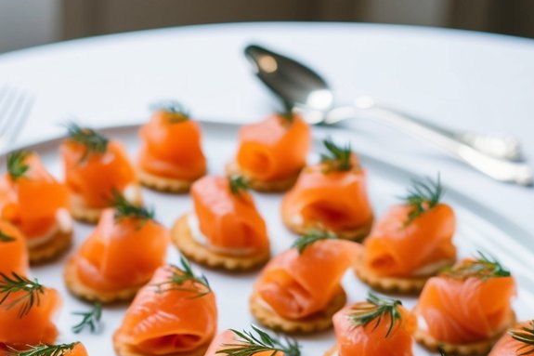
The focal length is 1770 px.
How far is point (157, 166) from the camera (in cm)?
93.2
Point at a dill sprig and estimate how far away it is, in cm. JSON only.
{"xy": [257, 349], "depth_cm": 74.6}
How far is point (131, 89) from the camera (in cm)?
101.5
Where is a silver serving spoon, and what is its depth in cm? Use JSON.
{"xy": [326, 113], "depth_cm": 98.5}
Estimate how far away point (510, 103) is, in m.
1.00
